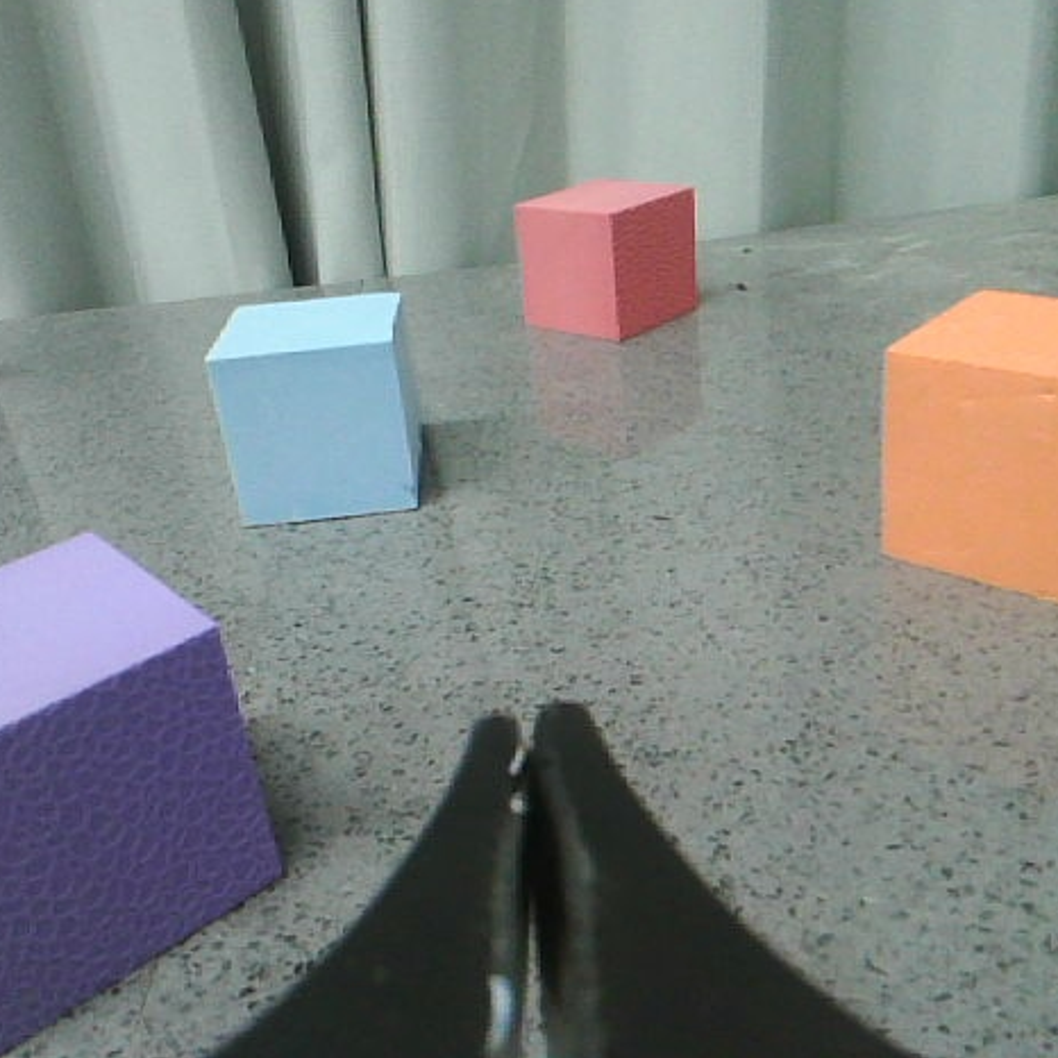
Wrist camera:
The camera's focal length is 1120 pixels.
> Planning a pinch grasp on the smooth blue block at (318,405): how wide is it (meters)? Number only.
0.064
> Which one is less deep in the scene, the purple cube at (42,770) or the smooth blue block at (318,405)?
purple cube
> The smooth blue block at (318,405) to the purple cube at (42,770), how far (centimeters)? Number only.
19.1
